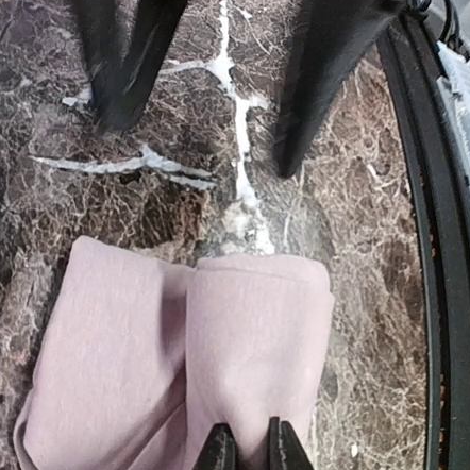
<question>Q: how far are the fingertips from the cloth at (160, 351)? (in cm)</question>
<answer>3.8 cm</answer>
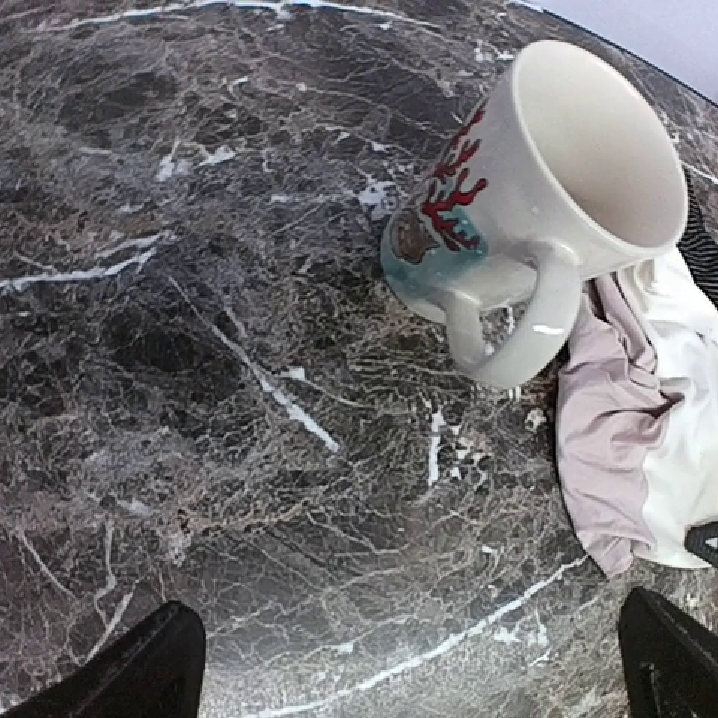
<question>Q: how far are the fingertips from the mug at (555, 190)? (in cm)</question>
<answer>12.8 cm</answer>
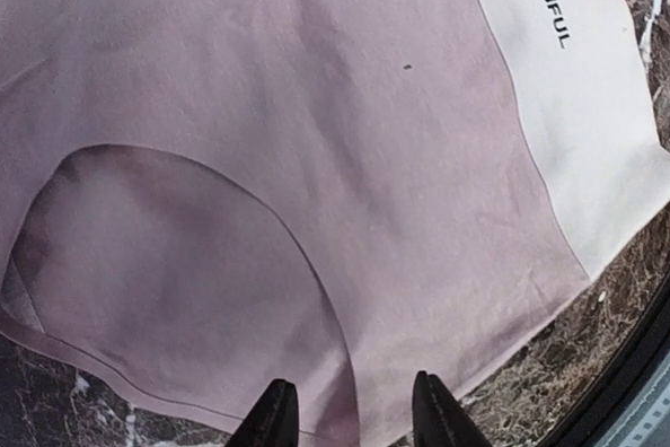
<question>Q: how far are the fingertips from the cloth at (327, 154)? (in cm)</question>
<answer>6.9 cm</answer>
